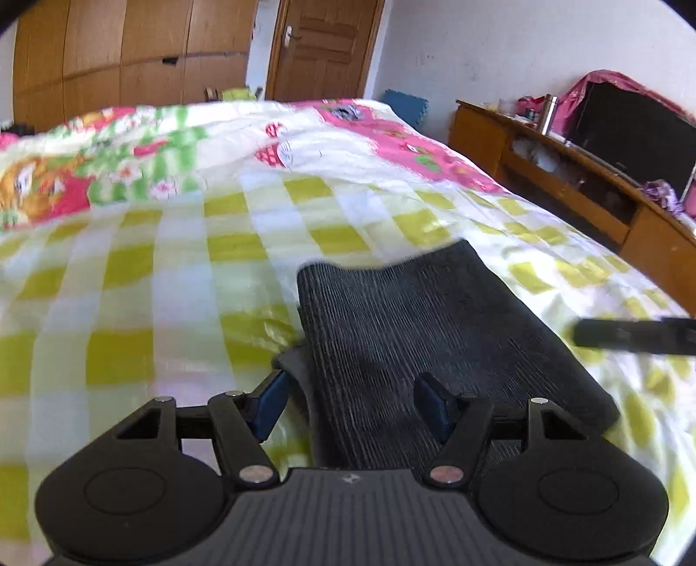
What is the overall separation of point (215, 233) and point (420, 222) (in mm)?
245

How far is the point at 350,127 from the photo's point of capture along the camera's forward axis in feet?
2.796

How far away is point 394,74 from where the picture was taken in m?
2.216

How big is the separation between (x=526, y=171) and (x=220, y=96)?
1714 mm

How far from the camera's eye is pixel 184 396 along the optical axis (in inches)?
7.25

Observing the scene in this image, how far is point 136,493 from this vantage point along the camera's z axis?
0.045m

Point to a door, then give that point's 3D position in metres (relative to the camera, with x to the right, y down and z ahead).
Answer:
(322,47), at (-0.245, -2.116, 2.070)

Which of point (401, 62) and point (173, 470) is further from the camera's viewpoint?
point (401, 62)

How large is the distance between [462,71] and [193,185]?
2098 mm

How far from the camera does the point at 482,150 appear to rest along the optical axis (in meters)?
1.250

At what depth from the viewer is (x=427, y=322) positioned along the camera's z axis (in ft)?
0.734

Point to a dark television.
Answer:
[631, 135]

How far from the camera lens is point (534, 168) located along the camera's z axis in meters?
1.025

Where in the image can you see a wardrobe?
(130, 56)

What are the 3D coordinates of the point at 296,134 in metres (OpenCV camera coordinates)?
(-0.112, -0.342, 0.592)

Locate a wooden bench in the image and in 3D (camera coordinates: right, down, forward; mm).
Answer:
[565, 183], at (760, -427, 915)

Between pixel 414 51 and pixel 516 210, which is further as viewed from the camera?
pixel 414 51

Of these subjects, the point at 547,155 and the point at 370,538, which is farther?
the point at 547,155

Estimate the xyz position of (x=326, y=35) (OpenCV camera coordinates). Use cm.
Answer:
(-20.5, -220.6, 200.3)

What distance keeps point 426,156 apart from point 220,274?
65.6 centimetres

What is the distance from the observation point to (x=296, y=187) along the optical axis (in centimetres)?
40.8
